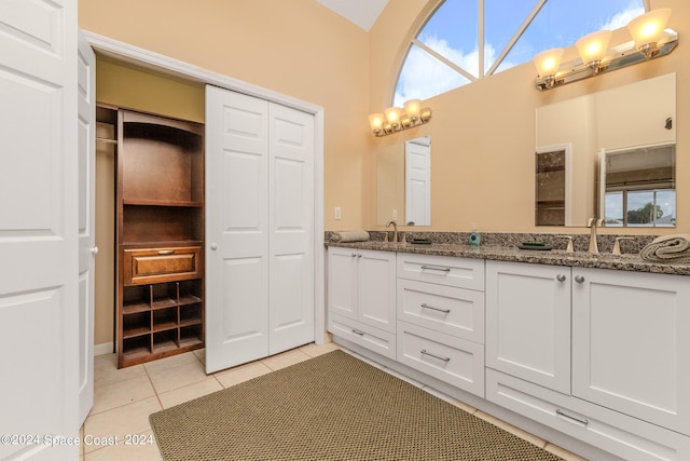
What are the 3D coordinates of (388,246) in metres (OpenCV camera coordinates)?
(0.33, 0.12, 2.23)

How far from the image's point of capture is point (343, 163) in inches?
118

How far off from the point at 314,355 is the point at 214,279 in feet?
3.47

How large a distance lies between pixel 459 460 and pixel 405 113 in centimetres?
259

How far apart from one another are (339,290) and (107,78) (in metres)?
2.56

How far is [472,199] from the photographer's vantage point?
2.39 m

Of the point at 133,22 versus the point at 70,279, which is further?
the point at 133,22

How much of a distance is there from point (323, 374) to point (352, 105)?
8.37 ft

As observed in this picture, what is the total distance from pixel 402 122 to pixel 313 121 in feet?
2.80

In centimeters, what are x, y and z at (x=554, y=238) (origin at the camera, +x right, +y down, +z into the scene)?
(138, 5, 195)

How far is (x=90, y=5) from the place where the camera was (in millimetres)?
1751

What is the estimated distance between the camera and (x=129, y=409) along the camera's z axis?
69.5 inches

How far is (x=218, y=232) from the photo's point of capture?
2213 mm

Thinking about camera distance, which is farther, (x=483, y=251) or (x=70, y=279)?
(x=483, y=251)

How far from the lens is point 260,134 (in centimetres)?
241

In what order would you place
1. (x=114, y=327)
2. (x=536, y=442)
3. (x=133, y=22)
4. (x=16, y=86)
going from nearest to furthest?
(x=16, y=86) < (x=536, y=442) < (x=133, y=22) < (x=114, y=327)

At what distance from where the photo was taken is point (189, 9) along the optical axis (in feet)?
6.88

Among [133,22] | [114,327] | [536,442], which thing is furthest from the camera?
[114,327]

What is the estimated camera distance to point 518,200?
2.14 m

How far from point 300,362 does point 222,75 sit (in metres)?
2.31

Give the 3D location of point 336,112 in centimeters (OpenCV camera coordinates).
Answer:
(-8, -117, 295)

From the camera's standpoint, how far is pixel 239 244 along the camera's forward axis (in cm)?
232

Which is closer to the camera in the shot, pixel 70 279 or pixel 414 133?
pixel 70 279
